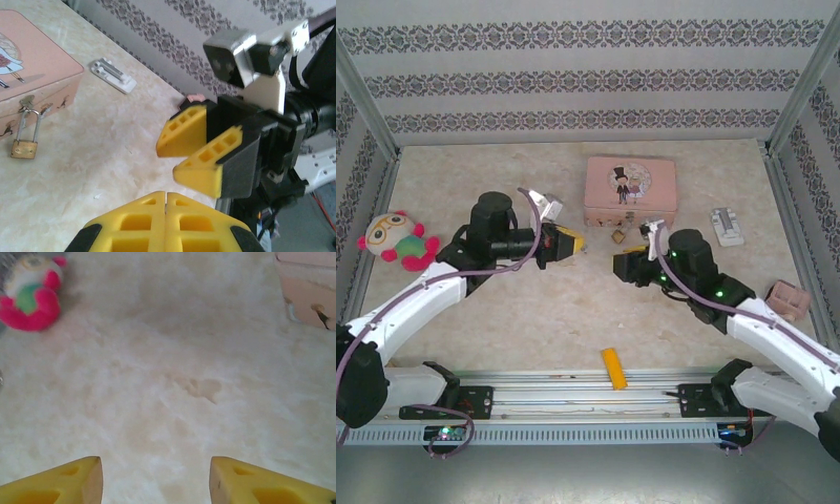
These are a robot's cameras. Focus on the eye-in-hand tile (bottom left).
Which has more distance from the camera: the spot at pixel (134, 317) or the spot at pixel (221, 377)?
Answer:
The spot at pixel (134, 317)
Which has more distance from the camera: the spot at pixel (280, 498) or the spot at pixel (125, 439)?
Answer:
The spot at pixel (125, 439)
Which has more distance from the camera: the spot at pixel (151, 340) or the spot at pixel (302, 264)?
Answer:
The spot at pixel (151, 340)
quick q: the spot at pixel (48, 483) under 10 centimetres from the cam?
Answer:
Yes
how far between the spot at pixel (134, 317) and the spot at pixel (280, 498)
Give it in cm. No need to be exact. Write numbers in words.
Answer:
Forty centimetres
